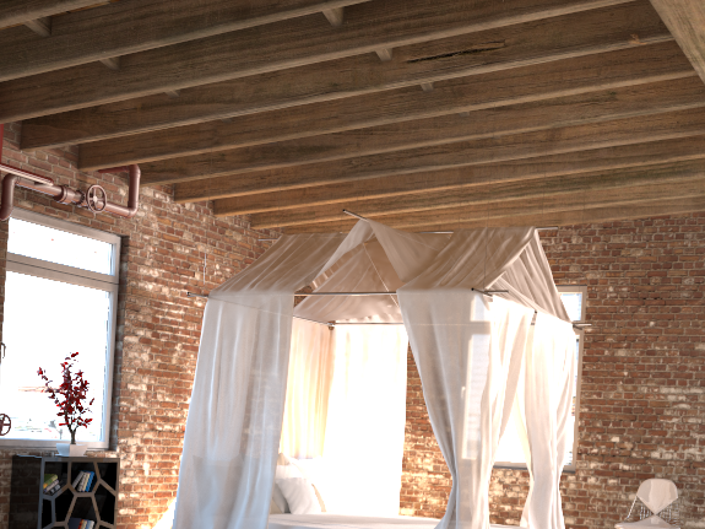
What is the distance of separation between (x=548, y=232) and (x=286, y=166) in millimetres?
3128

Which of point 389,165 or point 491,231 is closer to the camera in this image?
point 491,231

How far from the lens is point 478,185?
9.65m

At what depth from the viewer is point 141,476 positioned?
926 centimetres

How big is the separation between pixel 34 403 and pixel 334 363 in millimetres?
2578

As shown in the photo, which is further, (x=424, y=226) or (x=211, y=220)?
(x=424, y=226)

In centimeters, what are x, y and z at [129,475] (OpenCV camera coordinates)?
(-190, 178, 912)

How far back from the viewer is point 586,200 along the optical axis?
9750 mm

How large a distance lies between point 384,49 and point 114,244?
11.7 feet

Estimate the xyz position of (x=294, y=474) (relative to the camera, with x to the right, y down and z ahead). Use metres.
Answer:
(-0.46, 1.67, 8.55)

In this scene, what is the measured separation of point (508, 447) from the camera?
34.4ft

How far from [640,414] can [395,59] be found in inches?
182

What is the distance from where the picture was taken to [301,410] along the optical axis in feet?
29.7

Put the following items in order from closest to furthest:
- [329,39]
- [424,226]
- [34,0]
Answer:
[34,0]
[329,39]
[424,226]

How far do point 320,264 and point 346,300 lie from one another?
102cm

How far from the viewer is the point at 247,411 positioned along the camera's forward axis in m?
7.72

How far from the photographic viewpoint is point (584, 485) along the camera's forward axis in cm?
994

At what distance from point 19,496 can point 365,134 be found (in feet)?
12.1

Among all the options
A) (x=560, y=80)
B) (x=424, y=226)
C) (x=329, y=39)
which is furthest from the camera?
(x=424, y=226)

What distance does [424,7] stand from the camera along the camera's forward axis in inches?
239

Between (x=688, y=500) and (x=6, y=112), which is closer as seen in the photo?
(x=6, y=112)

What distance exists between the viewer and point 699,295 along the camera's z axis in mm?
9734

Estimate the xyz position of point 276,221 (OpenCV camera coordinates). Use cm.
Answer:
(-74, -40, 1066)
